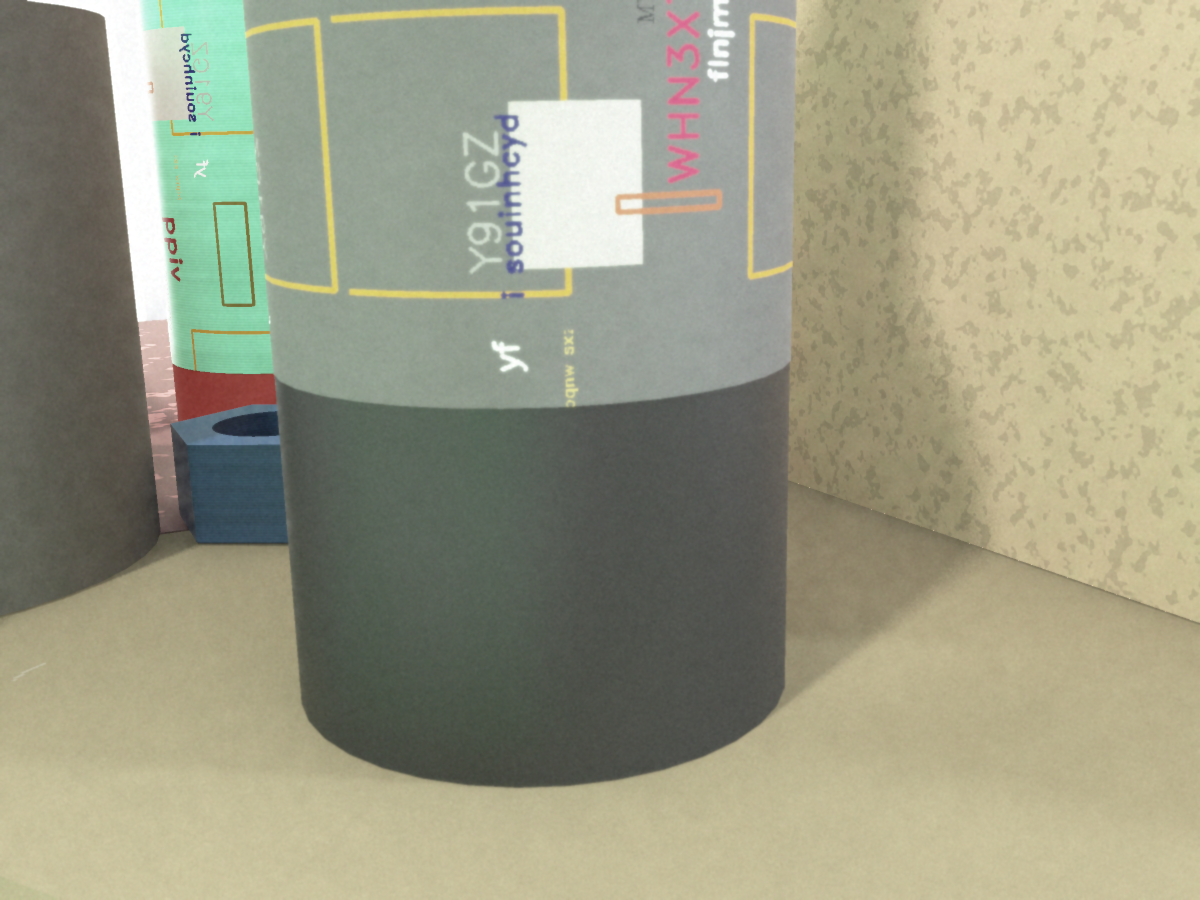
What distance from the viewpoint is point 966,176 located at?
0.195 m

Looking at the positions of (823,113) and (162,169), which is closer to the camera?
(823,113)

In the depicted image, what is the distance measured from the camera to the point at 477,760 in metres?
0.132

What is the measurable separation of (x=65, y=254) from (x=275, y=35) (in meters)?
0.076

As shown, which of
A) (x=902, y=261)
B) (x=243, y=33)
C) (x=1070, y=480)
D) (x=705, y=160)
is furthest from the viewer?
(x=243, y=33)

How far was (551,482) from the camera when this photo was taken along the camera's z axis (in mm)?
124

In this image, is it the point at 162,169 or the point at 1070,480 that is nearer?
the point at 1070,480

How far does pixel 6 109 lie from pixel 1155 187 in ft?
0.505

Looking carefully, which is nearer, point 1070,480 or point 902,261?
point 1070,480

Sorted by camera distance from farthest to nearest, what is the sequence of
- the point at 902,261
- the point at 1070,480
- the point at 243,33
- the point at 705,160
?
the point at 243,33
the point at 902,261
the point at 1070,480
the point at 705,160

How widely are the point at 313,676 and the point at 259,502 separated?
73 millimetres

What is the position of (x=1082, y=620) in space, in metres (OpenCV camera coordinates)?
(0.065, 0.023, 0.173)

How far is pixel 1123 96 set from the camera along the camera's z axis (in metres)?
0.170

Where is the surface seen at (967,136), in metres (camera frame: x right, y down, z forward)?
(0.056, -0.048, 0.194)

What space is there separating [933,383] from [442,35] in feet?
0.388

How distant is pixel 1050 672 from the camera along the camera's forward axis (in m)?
0.157

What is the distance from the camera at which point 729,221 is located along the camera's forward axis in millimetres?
126

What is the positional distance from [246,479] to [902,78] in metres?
0.124

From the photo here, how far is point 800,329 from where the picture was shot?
0.235 meters

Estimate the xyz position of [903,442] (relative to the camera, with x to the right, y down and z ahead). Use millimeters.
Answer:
(51, -1, 216)

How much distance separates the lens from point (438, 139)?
117 mm

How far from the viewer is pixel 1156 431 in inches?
6.79

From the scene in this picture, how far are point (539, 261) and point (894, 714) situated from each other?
68 mm
